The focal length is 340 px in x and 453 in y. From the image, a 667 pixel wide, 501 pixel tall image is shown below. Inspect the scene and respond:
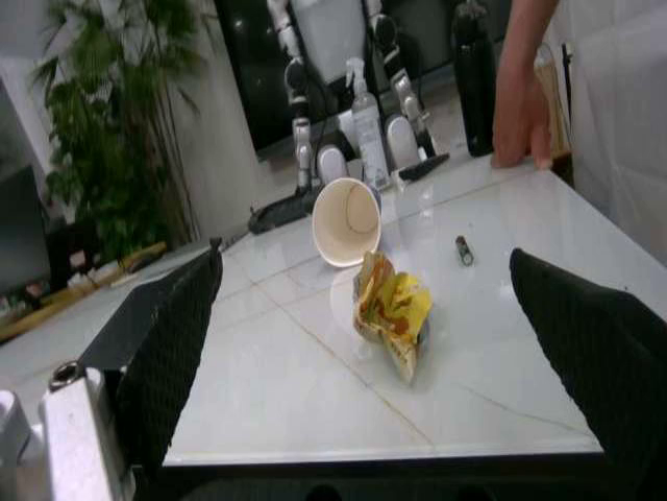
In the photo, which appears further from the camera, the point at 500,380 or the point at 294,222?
the point at 294,222

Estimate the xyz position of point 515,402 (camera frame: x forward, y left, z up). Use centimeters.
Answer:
(18.4, -10.4, -6.2)

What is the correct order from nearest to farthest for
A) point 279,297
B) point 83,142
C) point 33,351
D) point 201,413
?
point 201,413, point 279,297, point 33,351, point 83,142

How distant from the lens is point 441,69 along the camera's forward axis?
2188 mm

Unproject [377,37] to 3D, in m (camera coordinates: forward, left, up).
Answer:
(1.063, -0.160, 0.507)

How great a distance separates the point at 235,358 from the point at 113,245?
9.237ft

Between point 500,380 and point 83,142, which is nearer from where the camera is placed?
point 500,380

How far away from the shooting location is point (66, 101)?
8.136ft

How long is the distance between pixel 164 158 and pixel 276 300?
9.221 feet

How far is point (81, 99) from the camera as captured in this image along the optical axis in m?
2.444

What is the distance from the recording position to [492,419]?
181 millimetres

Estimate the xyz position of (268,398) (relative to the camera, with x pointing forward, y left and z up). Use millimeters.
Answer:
(274, 48, -89)

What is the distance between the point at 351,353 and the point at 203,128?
3024 mm

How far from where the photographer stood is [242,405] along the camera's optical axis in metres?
0.278

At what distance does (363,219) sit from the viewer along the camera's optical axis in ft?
1.708

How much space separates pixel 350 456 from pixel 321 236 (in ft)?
0.948

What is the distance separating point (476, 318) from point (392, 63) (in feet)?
3.008

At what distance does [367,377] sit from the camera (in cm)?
25.0

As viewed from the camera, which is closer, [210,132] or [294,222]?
[294,222]

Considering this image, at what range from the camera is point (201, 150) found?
3024 mm

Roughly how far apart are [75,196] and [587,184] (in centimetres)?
352.4

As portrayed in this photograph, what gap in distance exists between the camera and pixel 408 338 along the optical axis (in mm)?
236

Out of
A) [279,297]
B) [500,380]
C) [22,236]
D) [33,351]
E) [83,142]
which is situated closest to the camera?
[500,380]
